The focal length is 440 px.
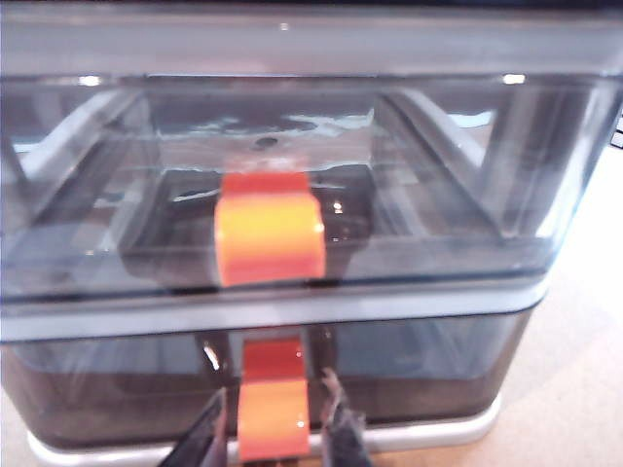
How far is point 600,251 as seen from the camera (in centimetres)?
37.1

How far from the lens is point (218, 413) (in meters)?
0.088

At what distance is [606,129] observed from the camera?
0.096m

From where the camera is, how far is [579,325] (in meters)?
0.293

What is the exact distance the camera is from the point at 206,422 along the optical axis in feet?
0.278
